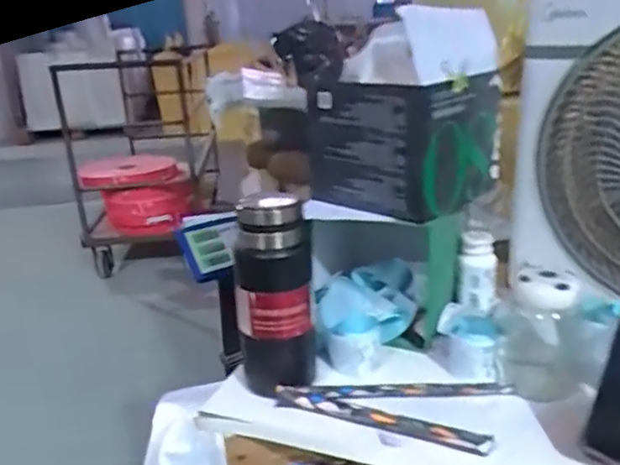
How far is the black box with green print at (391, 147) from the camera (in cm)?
76.6
